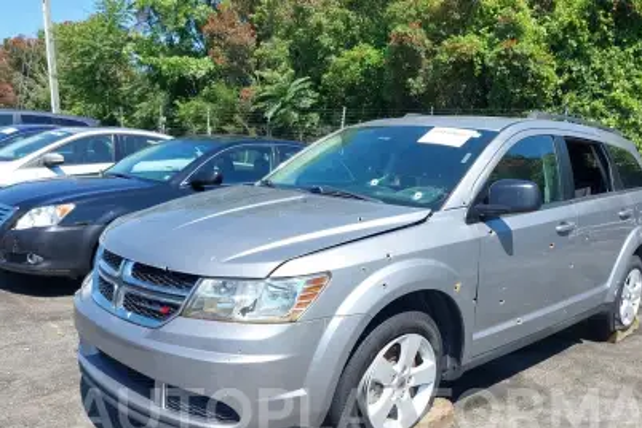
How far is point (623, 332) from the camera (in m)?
5.844
